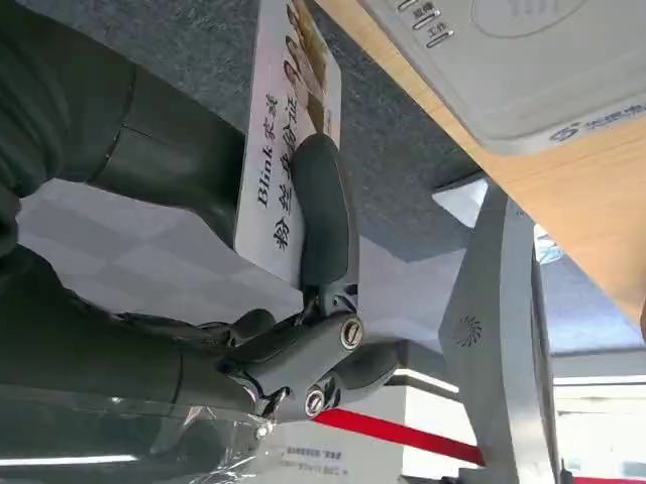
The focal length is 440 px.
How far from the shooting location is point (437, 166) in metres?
1.378

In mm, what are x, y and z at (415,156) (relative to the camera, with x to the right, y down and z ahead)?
(283, -261, 1340)

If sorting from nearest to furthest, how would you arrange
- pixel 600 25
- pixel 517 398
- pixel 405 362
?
pixel 600 25, pixel 517 398, pixel 405 362

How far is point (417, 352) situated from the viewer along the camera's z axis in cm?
333.0

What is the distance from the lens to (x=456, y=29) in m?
0.132

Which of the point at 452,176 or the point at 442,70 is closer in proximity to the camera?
the point at 442,70

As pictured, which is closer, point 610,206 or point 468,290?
point 610,206

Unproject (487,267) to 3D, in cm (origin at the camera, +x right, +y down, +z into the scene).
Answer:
(49.2, 7.7, 130.9)

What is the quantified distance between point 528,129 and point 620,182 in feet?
0.356

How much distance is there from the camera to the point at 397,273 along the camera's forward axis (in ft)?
7.204

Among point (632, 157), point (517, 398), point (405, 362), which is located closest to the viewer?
point (632, 157)

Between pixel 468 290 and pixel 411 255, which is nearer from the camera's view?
pixel 468 290

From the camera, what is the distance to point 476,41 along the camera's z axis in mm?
135

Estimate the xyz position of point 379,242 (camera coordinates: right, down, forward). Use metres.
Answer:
(0.243, 0.002, 1.907)

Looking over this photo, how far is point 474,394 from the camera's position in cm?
116.3

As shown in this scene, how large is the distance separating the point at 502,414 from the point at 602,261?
0.923m

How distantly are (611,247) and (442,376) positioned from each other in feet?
11.161

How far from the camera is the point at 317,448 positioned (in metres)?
3.408

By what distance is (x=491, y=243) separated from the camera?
133.5 centimetres

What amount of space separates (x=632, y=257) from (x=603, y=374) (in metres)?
3.438

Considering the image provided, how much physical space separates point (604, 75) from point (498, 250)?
4.096 ft

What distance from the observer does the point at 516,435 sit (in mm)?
1082

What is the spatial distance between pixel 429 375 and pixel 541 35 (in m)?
3.496
